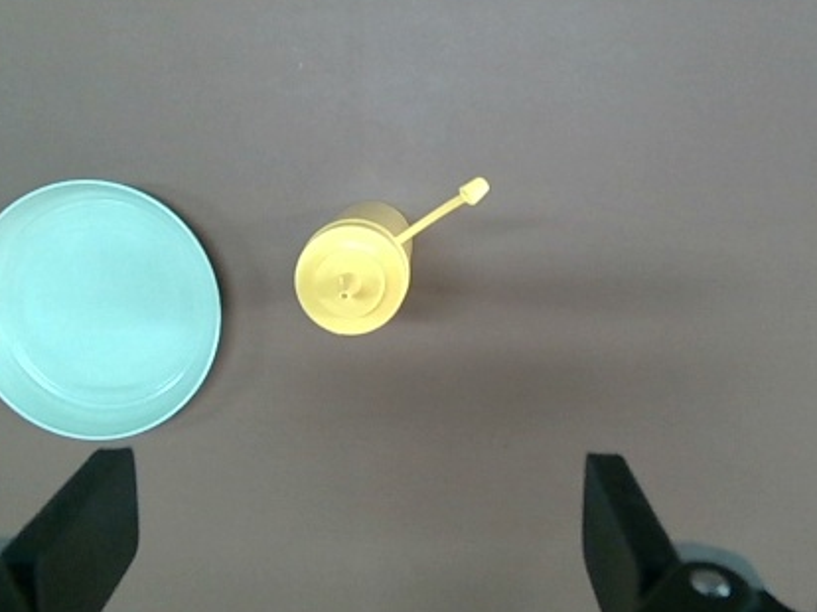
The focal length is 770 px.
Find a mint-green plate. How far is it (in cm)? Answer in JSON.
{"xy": [89, 285], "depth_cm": 58.9}
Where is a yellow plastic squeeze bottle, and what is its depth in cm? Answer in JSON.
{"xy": [354, 271], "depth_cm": 41.1}
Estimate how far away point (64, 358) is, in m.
0.59
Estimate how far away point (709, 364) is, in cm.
57.8
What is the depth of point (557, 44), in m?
0.57
